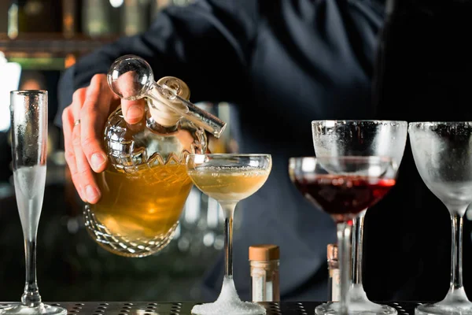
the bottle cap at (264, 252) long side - 0.1 feet
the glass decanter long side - 0.6 feet
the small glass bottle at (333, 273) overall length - 0.2 feet
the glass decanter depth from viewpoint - 4.0 feet
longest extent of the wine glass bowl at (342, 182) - 0.3 feet
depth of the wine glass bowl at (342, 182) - 3.5 feet
